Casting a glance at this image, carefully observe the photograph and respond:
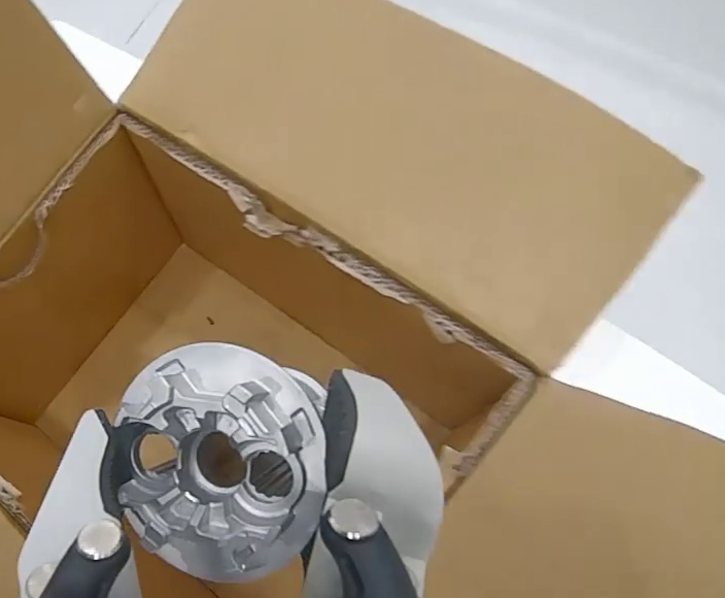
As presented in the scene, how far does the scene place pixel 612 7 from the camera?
4.669 ft

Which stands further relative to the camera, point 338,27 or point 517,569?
point 338,27

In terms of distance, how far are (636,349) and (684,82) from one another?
1139 mm

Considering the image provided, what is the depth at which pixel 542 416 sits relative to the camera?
248 millimetres

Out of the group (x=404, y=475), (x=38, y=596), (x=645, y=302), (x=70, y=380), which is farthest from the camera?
(x=645, y=302)

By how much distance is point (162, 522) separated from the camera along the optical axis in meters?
0.105

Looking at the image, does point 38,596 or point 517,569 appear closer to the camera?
point 38,596

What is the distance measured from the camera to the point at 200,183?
315 millimetres

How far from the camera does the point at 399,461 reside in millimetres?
93

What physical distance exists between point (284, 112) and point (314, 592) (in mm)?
277

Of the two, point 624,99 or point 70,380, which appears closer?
point 70,380

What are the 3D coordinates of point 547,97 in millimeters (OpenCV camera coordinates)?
(93, -101, 297)

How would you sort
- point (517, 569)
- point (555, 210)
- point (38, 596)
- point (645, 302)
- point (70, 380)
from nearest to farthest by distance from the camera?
point (38, 596) < point (517, 569) < point (555, 210) < point (70, 380) < point (645, 302)

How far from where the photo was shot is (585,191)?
0.931 ft

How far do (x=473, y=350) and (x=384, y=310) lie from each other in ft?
0.186

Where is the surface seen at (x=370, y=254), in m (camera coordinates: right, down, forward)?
(0.003, -0.021, 0.281)

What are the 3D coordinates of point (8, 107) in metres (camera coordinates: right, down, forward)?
(-0.200, -0.112, 0.263)

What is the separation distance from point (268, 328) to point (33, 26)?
0.262m

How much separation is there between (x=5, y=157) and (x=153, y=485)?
0.262 meters

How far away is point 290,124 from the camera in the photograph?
0.995 ft

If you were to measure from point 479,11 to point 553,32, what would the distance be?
0.609ft

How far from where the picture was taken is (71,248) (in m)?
0.324

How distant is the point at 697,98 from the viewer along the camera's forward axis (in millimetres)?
1311
